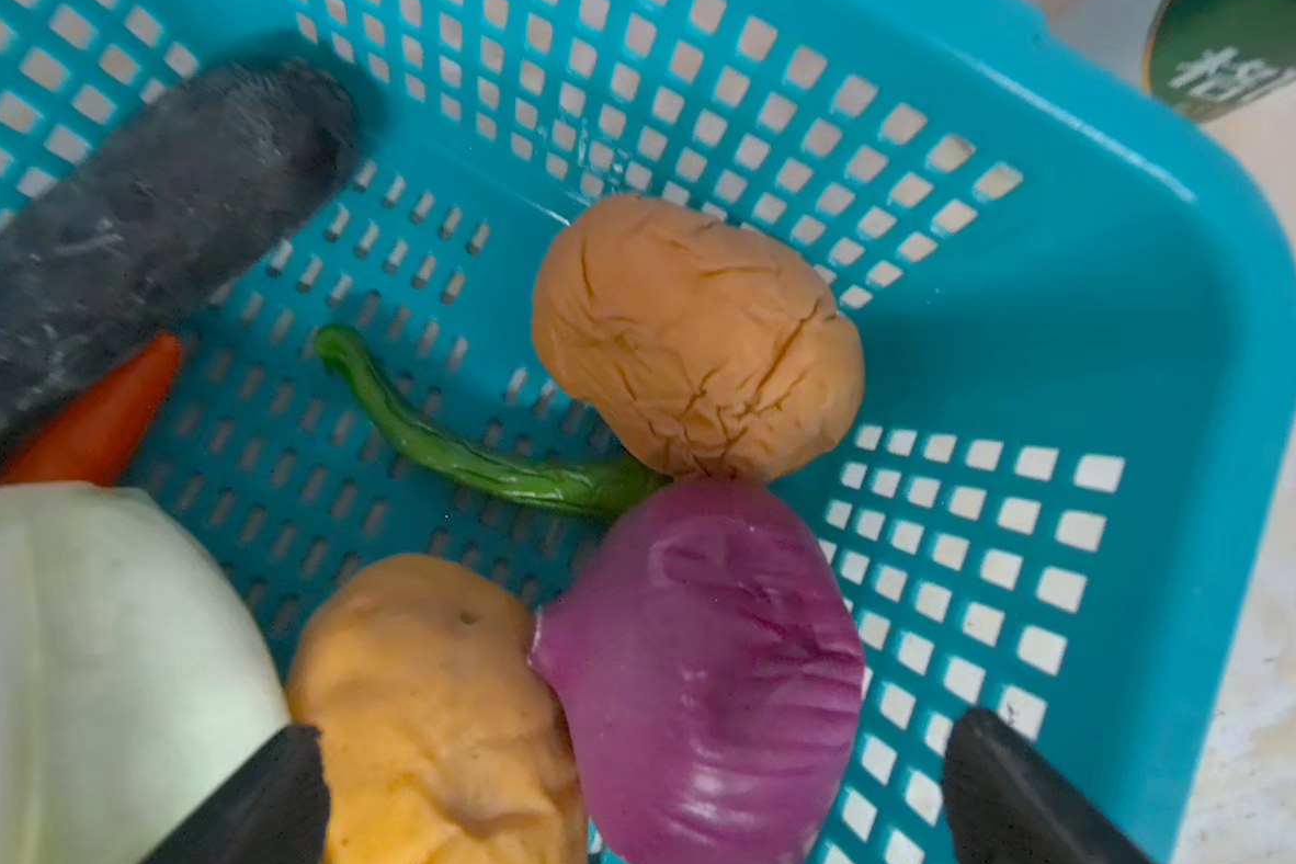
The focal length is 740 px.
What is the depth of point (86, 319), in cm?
15.9
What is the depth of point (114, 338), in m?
0.165
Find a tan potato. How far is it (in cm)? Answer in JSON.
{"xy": [690, 328], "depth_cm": 16.0}
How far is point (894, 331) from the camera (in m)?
0.188
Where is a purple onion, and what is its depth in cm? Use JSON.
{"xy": [697, 652], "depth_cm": 13.1}
